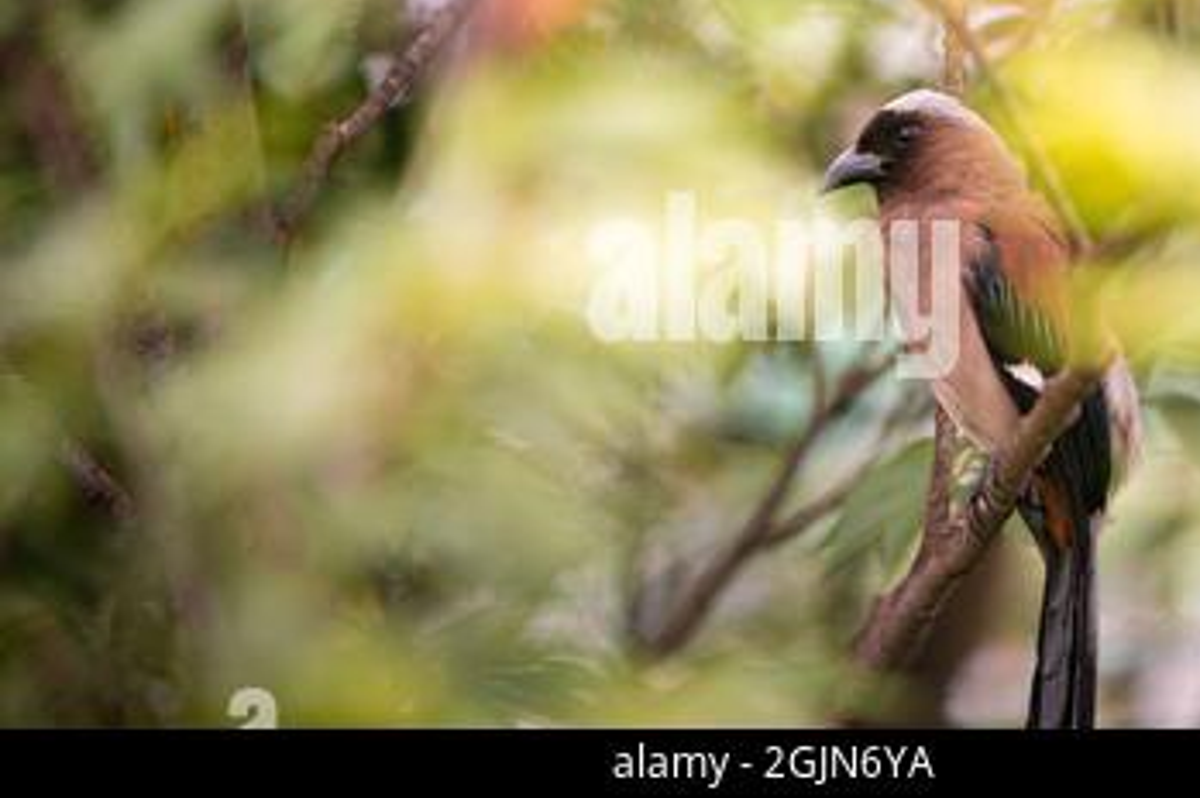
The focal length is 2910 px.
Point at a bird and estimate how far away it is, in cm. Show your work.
Location: (1009, 352)
Opposite edges: (926, 91), (1091, 724)
Size in pixels = sqrt((1091 - 926)^2 + (724 - 91)^2) = 654 px
Actual size: about 24.5 cm
Depth = focal length * actual size / size in pixels = 2910 * 24.5 / 654 = 109.0 cm
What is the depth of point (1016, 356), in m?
1.10
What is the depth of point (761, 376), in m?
1.09
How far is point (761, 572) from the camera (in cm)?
110.5
